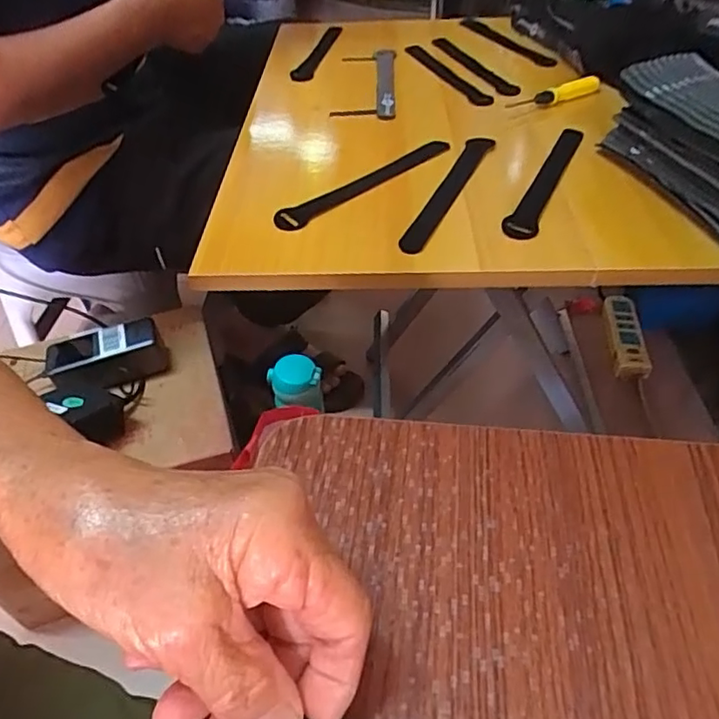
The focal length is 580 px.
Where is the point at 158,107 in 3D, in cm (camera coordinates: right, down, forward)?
(-25.3, -31.7, 73.5)

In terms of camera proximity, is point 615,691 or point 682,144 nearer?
point 615,691

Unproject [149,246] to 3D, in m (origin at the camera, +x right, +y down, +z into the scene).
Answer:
(-0.267, -0.143, 0.741)

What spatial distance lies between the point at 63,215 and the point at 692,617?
763mm

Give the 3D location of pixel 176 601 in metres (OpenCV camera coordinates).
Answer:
(-0.049, 0.065, 0.156)

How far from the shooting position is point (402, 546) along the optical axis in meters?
0.245

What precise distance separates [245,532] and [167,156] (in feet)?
2.291

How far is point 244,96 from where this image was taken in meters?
0.710

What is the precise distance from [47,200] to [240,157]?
288 mm

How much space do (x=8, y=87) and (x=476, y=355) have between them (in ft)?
1.921

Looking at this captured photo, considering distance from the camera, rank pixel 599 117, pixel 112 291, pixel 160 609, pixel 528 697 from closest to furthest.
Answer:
pixel 160 609, pixel 528 697, pixel 599 117, pixel 112 291

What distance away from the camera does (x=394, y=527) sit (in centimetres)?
25.1

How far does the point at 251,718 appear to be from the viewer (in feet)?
0.578

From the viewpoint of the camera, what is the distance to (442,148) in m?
0.574

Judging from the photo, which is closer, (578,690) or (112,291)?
(578,690)

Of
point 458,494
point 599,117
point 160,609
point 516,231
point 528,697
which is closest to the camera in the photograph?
point 160,609

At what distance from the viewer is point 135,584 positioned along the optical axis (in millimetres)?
158

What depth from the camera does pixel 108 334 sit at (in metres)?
0.724

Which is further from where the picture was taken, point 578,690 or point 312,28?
point 312,28

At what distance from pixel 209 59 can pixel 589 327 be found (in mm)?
800

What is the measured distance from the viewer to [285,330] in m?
1.035

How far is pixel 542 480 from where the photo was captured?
0.864ft

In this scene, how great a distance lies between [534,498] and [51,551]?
0.189 meters
